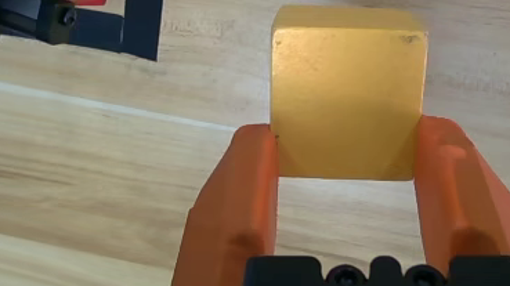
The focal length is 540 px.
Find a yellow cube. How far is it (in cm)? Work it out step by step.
Pixel: (346, 62)
Edge pixels: (271, 90), (422, 96)
Size in the image = √((422 - 271)² + (96 - 90)²) = 151 px
Actual size ≈ 4.0 cm
Distance from the camera = focal length · actual size / size in the image = 540 · 4.0 / 151 = 14.3 cm
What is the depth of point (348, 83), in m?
0.142
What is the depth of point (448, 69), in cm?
26.7
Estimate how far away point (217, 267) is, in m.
0.095
